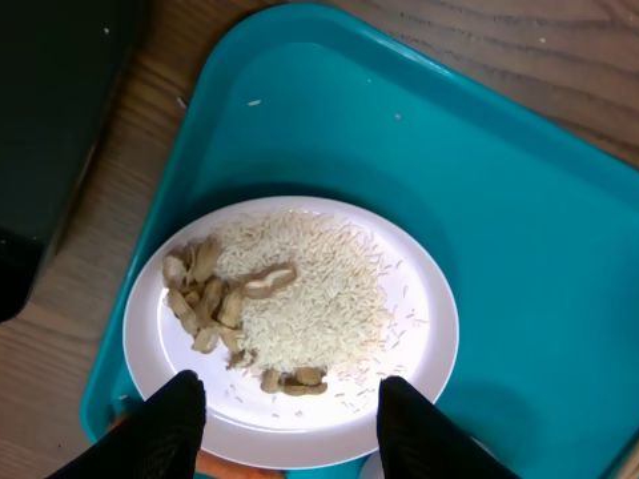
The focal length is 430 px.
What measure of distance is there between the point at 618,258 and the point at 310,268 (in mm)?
175

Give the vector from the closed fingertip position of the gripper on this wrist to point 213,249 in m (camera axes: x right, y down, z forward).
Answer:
(-0.048, -0.029, 0.125)

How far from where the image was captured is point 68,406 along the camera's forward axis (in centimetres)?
27.6

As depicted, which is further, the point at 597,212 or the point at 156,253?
the point at 597,212

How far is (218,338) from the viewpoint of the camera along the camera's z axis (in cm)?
24.8

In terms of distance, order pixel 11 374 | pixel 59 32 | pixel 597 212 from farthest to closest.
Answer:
1. pixel 11 374
2. pixel 597 212
3. pixel 59 32

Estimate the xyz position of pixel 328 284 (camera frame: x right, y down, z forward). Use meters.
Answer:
(0.004, 0.024, 0.231)

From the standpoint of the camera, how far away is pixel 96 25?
18.5 cm

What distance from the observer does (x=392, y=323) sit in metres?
0.25

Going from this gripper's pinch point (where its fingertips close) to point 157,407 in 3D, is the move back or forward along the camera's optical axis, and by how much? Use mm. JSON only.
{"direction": "back", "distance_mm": 23}

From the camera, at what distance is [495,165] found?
225 millimetres

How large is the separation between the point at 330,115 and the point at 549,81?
0.348 ft

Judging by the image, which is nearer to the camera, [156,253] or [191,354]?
[156,253]

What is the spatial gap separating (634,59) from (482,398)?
0.688 ft

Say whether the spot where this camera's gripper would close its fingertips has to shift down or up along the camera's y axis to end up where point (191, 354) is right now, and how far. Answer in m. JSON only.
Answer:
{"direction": "down", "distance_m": 0.035}

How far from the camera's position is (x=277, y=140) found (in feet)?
0.69

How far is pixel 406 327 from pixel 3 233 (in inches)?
9.05

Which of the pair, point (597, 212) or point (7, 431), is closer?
point (597, 212)

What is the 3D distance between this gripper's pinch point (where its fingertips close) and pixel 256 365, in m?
0.17

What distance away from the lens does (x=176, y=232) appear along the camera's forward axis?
22.4cm

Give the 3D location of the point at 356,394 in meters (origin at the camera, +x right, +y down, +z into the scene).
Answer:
(0.023, 0.098, 0.274)

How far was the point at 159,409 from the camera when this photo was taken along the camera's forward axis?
7.2 cm

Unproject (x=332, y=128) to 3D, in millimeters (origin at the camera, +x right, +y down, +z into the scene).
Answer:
(6, -54, 211)

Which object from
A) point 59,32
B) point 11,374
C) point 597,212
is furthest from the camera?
point 11,374

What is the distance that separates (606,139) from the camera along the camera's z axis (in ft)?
0.75

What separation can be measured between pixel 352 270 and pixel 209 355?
0.10 metres

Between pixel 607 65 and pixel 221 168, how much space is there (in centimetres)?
19.2
